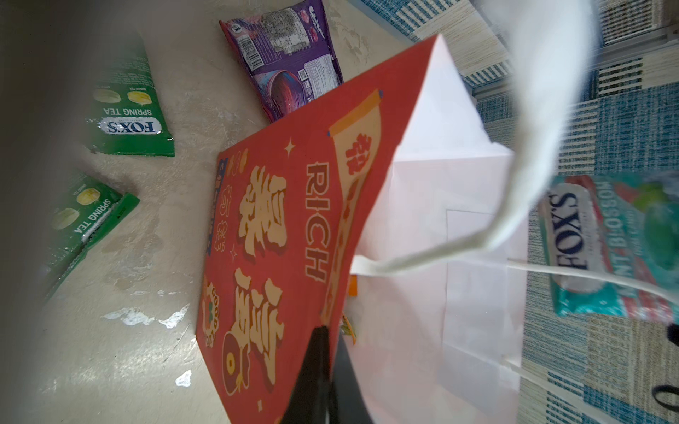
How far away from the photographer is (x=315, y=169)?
0.368ft

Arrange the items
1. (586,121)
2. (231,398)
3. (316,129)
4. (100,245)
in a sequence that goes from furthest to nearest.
(586,121) → (100,245) → (231,398) → (316,129)

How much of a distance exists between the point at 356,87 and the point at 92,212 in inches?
9.72

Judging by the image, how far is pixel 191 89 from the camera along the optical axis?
27.1 centimetres

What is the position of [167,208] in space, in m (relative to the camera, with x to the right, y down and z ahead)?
(-0.175, 0.004, 0.261)

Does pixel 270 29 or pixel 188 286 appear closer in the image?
pixel 188 286

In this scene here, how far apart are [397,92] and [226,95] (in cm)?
27.5

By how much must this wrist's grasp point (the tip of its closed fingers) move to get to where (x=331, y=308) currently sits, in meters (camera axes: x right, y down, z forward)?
(0.002, -0.017, -0.011)

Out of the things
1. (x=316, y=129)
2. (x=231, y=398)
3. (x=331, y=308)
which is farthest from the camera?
(x=231, y=398)

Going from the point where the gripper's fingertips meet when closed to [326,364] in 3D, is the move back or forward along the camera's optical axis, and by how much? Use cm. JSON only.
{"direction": "back", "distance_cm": 2.2}

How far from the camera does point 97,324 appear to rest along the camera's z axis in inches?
9.09

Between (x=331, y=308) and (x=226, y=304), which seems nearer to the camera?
(x=331, y=308)

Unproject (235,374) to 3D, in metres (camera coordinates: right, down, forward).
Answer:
(-0.059, 0.103, 0.154)

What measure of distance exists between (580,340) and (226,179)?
827 mm

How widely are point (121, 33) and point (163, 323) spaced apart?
28.0 cm

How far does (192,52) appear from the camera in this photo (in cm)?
27.1

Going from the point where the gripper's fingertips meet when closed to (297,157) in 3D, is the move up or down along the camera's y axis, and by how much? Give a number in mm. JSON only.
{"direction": "up", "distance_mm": 75}

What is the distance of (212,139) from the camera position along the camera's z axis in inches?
11.23

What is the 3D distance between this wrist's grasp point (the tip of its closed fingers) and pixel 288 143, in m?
0.100

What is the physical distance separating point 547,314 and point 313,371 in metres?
0.804

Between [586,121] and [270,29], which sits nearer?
[270,29]

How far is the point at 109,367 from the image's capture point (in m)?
0.238

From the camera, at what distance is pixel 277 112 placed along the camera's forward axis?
312mm

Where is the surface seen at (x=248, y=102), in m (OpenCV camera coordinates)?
(-0.102, -0.124, 0.310)

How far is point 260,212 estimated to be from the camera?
0.158m

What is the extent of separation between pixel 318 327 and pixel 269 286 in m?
0.055

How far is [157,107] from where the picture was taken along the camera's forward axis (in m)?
0.233
